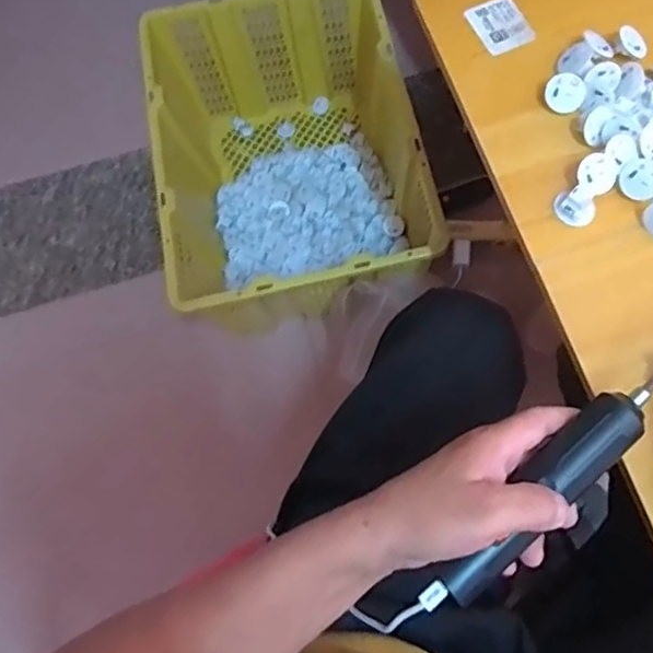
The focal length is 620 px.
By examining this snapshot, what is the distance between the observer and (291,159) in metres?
1.05

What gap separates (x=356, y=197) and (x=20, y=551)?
29.49 inches

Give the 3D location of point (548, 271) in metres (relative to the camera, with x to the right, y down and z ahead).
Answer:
(0.176, -0.044, 0.469)

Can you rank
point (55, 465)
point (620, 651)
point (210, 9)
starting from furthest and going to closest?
point (55, 465), point (210, 9), point (620, 651)

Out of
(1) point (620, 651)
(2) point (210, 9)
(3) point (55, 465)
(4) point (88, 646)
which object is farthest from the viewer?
(3) point (55, 465)

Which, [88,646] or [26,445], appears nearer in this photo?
[88,646]

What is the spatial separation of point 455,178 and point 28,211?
2.378ft

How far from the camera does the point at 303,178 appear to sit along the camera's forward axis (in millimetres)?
1007

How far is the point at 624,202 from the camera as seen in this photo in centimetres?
47.6

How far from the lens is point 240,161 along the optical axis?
109.8 centimetres

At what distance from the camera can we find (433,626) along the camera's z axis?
486 millimetres

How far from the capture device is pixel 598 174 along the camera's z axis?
0.47 meters

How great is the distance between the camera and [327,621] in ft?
1.26

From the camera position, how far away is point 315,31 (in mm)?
965

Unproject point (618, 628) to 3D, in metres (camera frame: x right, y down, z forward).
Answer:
(0.217, 0.220, 0.458)

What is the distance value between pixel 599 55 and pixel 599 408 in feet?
1.02

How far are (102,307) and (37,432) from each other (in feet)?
0.72

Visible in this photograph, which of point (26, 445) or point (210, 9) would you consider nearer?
point (210, 9)

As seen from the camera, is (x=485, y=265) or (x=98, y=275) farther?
(x=98, y=275)

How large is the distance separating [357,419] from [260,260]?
0.46 metres

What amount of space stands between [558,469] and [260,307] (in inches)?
26.69

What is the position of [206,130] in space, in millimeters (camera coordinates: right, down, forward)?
(-216, -361, 1119)

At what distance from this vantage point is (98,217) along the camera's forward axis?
108.4cm
